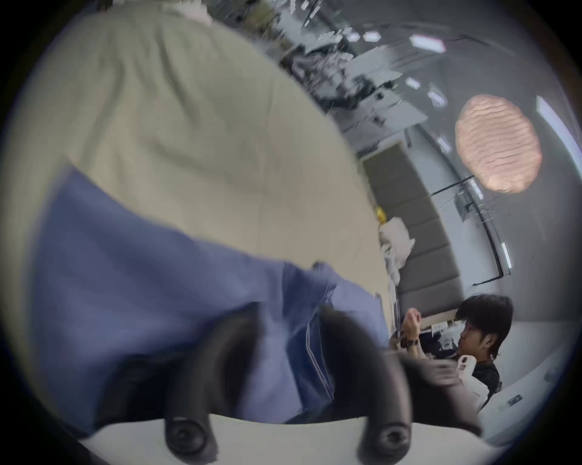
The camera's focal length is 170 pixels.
Query: Depth to the spot at (183, 138), please. (in centimetres) Answer in a sentence.
Result: It's roughly 12.0 cm from the lens.
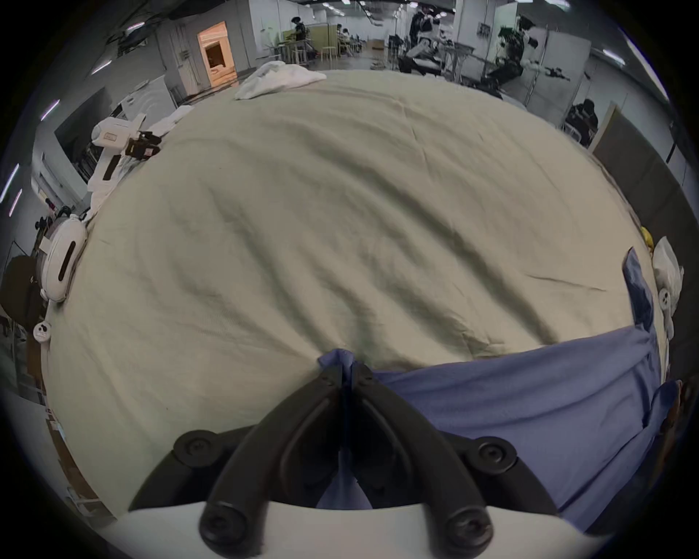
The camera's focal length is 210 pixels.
Query: Depth to the spot at (437, 255), please. (in centimetres) Answer in a sentence.
Result: It's roughly 11.9 cm from the lens.
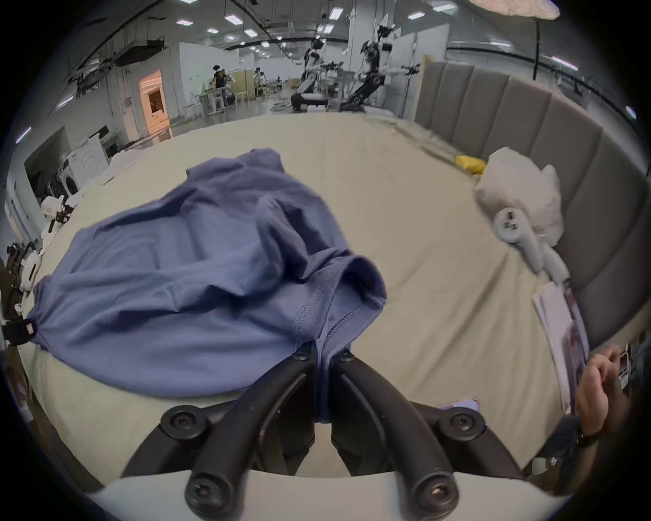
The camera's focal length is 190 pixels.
Query: Depth to the spot at (224, 116), please. (in centimetres) Answer in a sentence.
Result: It's roughly 331.2 cm from the lens.
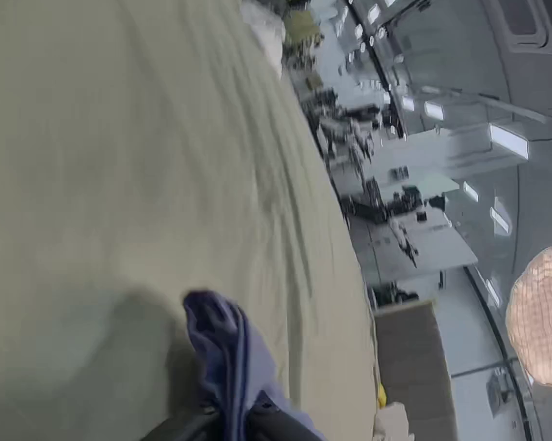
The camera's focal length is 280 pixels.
Query: Depth to the spot at (291, 349), please. (in centimetres) Answer in a sentence.
Result: It's roughly 27.5 cm from the lens.
